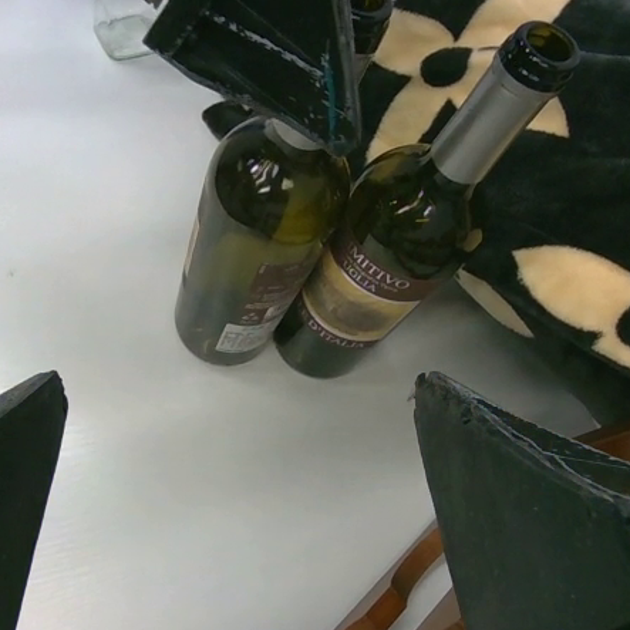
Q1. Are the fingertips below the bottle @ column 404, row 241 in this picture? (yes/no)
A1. Yes

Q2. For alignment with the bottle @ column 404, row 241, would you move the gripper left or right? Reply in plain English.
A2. Right!

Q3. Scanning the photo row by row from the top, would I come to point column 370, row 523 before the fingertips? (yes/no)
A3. No

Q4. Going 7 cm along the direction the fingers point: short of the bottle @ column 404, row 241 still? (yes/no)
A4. yes

